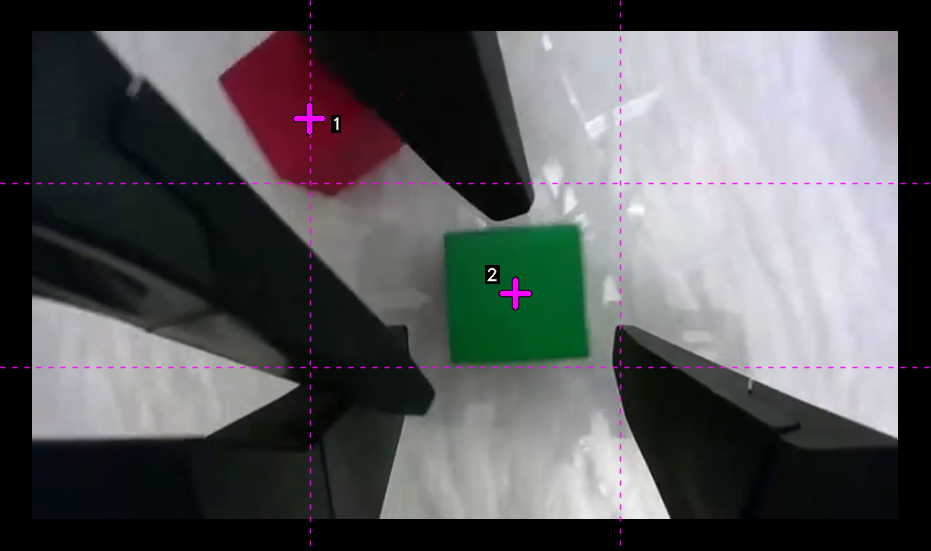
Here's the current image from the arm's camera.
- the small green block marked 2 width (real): 0.034 m
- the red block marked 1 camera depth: 0.107 m
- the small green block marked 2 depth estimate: 0.110 m
